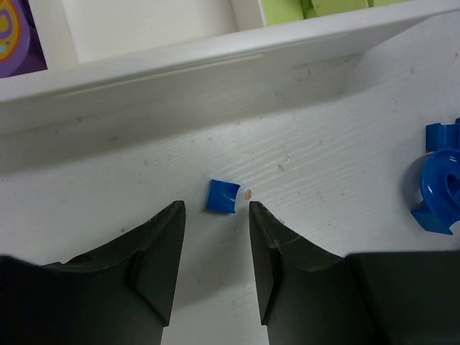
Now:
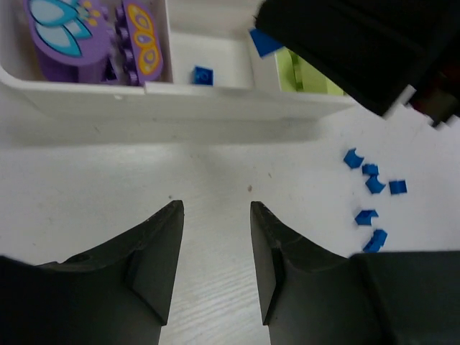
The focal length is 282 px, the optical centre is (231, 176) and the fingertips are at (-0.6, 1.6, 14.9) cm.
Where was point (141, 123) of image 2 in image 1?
[60, 129]
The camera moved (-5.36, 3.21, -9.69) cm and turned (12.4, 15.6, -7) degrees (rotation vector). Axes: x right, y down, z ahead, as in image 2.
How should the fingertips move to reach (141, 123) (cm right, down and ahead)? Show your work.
Same point in image 1: (60, 129)
Lens distortion: small
Without the rotation = (60, 129) rotated by (-12.4, -15.6, 7) degrees = (-58, 157)
Disparity in x = -58 - 141 = -199 px
Pixels from centre = -58 - 231 = -289 px
Depth = (focal length × move right - pixels from centre × move ahead) / disparity = (282 × (-5.36) - (-289) × (-9.69)) / (-199) = (-1511.52 - 2800.41) / (-199) = -4311.93 / (-199) = 21.7 cm
Right of the camera = (x - centre x) × depth / focal length = (141 - 231) × 21.7 / 282 = -6.9 cm
Down from the camera = (y - centre y) × depth / focal length = (123 - 176) × 21.7 / 282 = -4.1 cm
Offset = (right, down, depth) - fingertips = (-6.9, -4.1, 21.7) - (-0.6, 1.6, 14.9) = (-6.3, -5.7, 6.8) cm
Is that point where the fingertips would close? no
